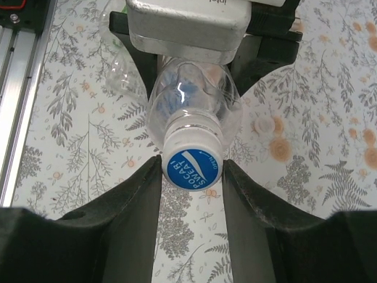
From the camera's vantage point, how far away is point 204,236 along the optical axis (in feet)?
1.33

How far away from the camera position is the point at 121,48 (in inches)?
17.49

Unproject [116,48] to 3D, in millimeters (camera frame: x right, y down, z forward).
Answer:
(-113, -145, 442)

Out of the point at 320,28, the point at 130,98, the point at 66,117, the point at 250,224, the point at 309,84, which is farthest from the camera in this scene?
the point at 320,28

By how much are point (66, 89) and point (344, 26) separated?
1.862 feet

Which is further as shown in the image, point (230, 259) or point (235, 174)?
point (230, 259)

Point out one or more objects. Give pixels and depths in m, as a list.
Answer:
- bottle cap [192,161]: 0.134 m

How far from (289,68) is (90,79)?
0.35m

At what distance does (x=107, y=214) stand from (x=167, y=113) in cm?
9.9

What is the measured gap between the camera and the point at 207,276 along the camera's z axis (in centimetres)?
39.5

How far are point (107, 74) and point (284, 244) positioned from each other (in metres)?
0.42

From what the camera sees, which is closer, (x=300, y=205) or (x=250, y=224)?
(x=250, y=224)

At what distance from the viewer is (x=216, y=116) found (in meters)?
0.17

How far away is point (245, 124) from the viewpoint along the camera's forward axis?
1.532 feet

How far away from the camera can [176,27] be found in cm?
9.4

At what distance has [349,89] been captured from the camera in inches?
21.50

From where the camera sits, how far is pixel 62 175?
1.245ft

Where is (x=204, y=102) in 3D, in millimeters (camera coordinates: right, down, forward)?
(10, -23, 166)
